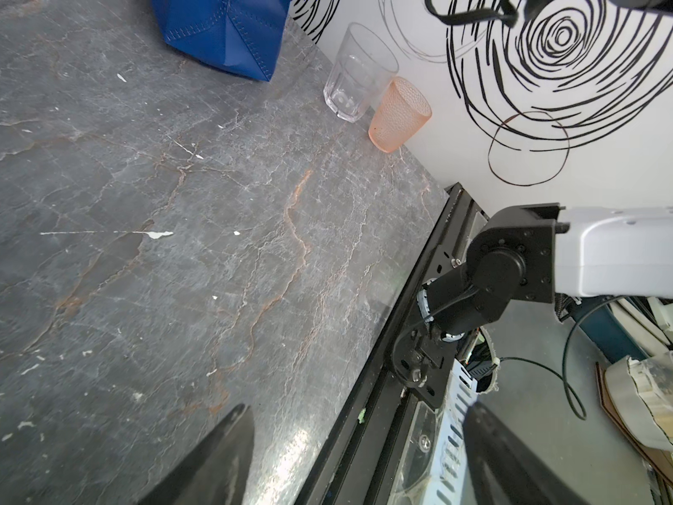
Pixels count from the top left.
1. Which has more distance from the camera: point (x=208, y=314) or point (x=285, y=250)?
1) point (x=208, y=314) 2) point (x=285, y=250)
2
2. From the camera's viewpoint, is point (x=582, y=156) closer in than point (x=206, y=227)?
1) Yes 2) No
2
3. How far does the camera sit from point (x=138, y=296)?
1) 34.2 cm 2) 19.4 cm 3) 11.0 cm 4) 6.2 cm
2
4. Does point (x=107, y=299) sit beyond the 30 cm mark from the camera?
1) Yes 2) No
2
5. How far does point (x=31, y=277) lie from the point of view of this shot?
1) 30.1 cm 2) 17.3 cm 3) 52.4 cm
2
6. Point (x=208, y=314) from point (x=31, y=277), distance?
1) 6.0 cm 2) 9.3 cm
2
